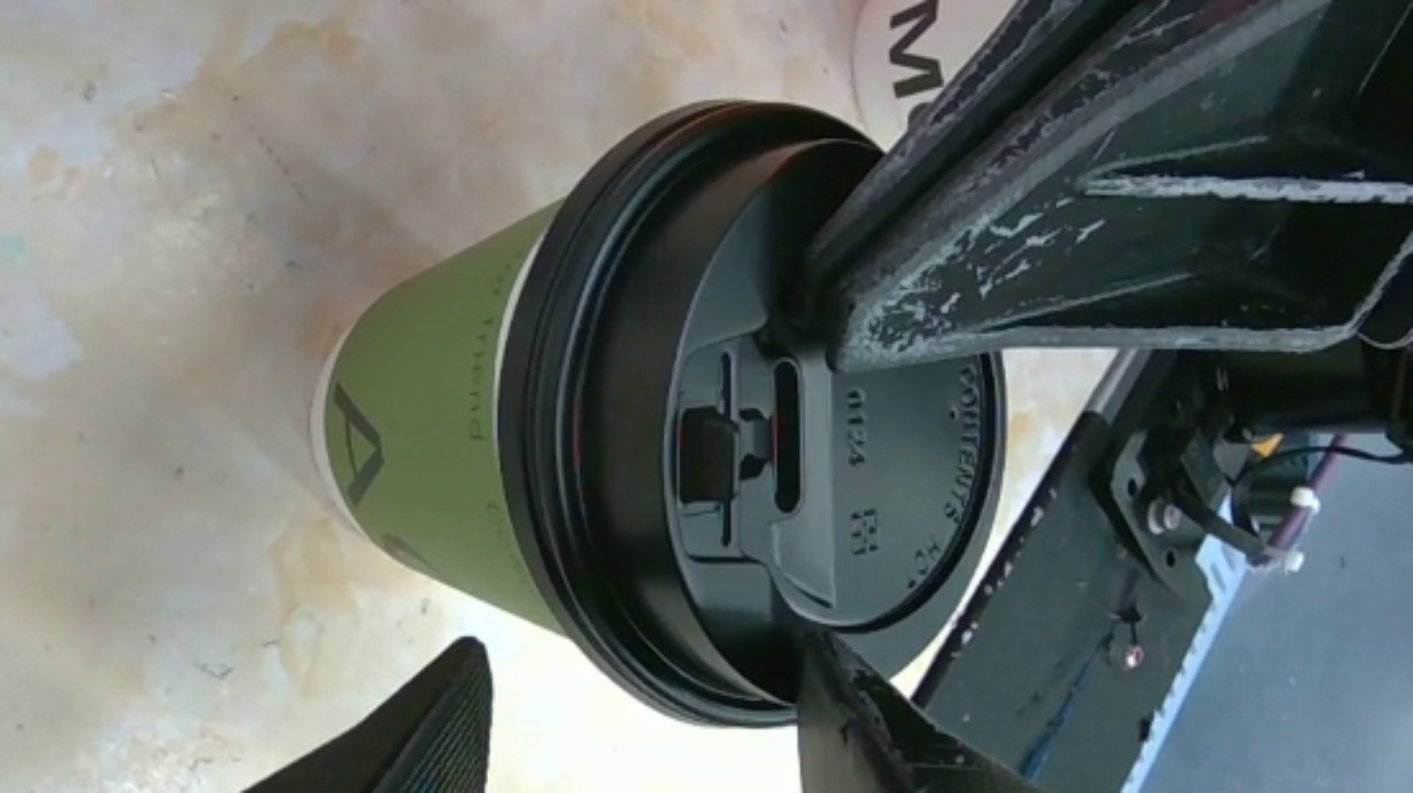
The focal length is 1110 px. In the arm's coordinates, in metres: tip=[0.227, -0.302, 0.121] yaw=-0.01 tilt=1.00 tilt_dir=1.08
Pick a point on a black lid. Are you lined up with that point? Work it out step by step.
Black lid: pixel (747, 491)
Going straight down, the gripper lands at: (641, 662)
Error right in the image ≈ 0.006 m
Error up in the image ≈ 0.023 m
Image right, in the arm's axes = (cos(yaw), sin(yaw)) = (cos(-0.01), sin(-0.01)) = (1.000, -0.010)
Image up, in the arm's axes = (-sin(yaw), cos(yaw)) = (0.010, 1.000)
Move = error right × image right + error up × image up = 0.006 × (1.000, -0.010) + 0.023 × (0.010, 1.000) = (0.006, 0.023) m
New position = tip + move = (0.227, -0.302) + (0.006, 0.023) = (0.233, -0.279) m
Length of the move = √(0.006² + 0.023²) = 0.024 m
Lined up (within 0.02 m)? 0.024 ≥ 0.02, so no
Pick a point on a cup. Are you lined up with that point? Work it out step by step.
Cup: pixel (937, 11)
Going straight down, the gripper lands at: (641, 662)
Error right in the image ≈ 0.150 m
Error up in the image ≈ 0.150 m
Image right, in the arm's axes = (cos(yaw), sin(yaw)) = (cos(-0.01), sin(-0.01)) = (1.000, -0.010)
Image up, in the arm's axes = (-sin(yaw), cos(yaw)) = (0.010, 1.000)
Move = error right × image right + error up × image up = 0.150 × (1.000, -0.010) + 0.150 × (0.010, 1.000) = (0.151, 0.148) m
New position = tip + move = (0.227, -0.302) + (0.151, 0.148) = (0.378, -0.154) m
Length of the move = √(0.151² + 0.148²) = 0.211 m
Lined up (within 0.02 m)? 0.211 ≥ 0.02, so no
